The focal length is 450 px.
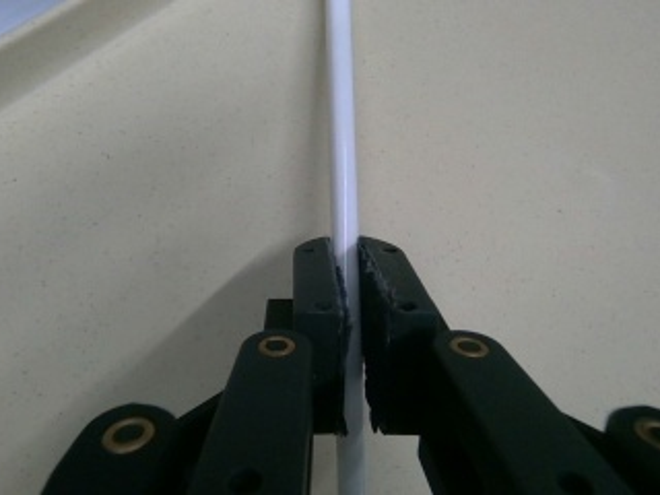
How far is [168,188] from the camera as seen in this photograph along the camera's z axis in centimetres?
11.7

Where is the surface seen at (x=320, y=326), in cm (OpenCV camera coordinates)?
(-0.2, 1.3, 7.4)

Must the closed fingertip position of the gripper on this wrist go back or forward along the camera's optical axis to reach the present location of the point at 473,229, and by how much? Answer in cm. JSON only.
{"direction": "forward", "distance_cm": 2.1}

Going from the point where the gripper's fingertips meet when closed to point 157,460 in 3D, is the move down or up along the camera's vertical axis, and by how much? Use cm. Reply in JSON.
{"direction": "down", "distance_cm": 1.7}

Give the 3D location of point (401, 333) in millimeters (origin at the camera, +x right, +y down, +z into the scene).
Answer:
(12, 14, 74)

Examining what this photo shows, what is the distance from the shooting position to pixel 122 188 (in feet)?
0.374

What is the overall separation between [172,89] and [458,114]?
9.0 cm

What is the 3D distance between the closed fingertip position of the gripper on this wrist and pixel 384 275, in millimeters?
30

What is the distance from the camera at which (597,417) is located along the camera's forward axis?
0.124 meters

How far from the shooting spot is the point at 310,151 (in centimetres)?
13.0

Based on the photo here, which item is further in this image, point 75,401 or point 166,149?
point 166,149

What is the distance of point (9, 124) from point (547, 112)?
165 mm

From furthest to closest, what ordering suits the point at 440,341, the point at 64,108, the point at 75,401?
the point at 64,108, the point at 75,401, the point at 440,341

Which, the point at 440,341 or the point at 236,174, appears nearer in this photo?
the point at 440,341

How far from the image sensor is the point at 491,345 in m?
0.072

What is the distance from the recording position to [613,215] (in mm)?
149

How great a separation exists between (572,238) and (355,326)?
0.291ft

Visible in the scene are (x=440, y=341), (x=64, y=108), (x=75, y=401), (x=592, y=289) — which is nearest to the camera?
(x=440, y=341)

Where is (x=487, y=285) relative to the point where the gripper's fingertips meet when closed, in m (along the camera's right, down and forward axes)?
(0.041, 0.003, 0.016)

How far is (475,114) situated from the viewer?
149mm

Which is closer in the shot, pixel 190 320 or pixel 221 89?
pixel 190 320

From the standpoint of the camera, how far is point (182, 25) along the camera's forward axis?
134mm

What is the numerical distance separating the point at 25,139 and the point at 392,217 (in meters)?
0.101

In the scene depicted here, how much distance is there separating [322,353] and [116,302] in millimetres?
59

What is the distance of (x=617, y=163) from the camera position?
0.157 meters

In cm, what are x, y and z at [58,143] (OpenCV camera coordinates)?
(-7.2, -2.8, 11.4)

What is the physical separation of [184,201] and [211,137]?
2.1cm
